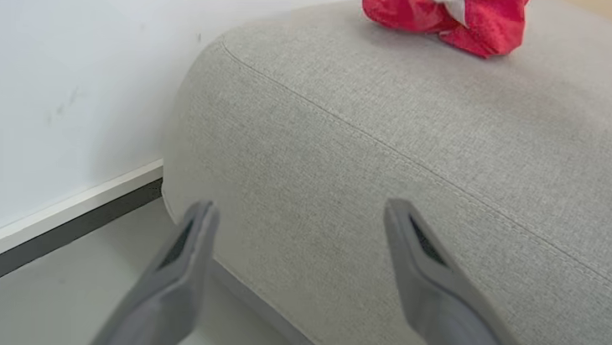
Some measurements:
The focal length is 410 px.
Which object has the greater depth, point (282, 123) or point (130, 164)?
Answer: Point (130, 164)
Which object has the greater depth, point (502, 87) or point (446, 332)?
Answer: Point (502, 87)
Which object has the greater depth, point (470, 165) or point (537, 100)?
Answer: Point (537, 100)
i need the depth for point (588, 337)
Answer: 27.1 cm
